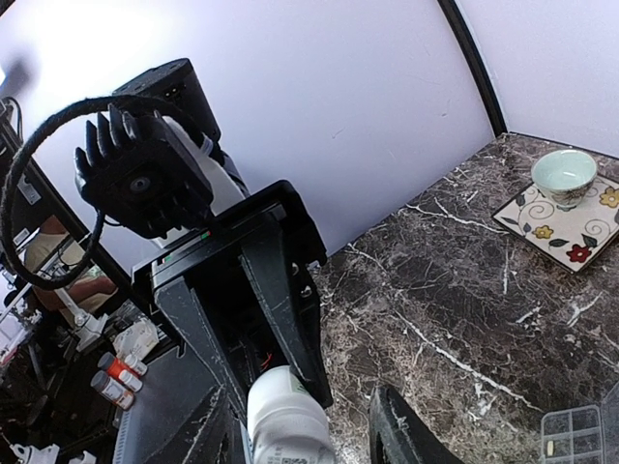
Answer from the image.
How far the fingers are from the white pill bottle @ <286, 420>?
0.008 m
